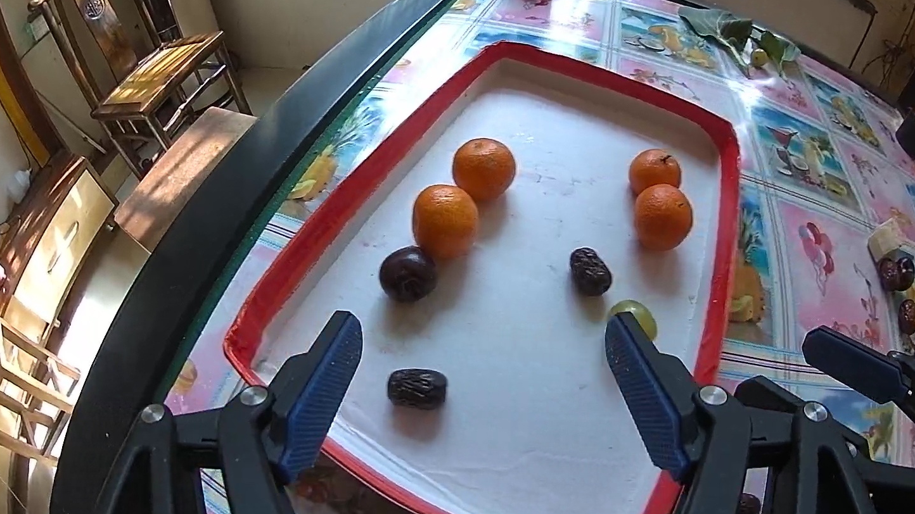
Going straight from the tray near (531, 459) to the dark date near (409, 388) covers 6 centimeters.
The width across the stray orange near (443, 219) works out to 3 centimeters.
